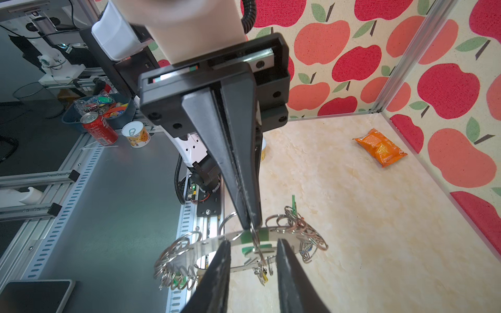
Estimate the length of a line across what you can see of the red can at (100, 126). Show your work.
Actual size ≈ 6.7 cm
Edge pixels: (91, 135), (106, 122)
Size in pixels = sqrt((106 - 91)^2 + (135 - 122)^2) = 20 px
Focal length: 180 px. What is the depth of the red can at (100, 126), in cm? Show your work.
Distance = focal length * actual size / size in pixels = 180 * 6.7 / 20 = 60.3 cm
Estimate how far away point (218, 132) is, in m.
0.099
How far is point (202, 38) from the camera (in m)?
0.105
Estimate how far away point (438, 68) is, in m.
0.583
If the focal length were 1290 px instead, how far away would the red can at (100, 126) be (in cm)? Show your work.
Distance = focal length * actual size / size in pixels = 1290 * 6.7 / 20 = 432.1 cm
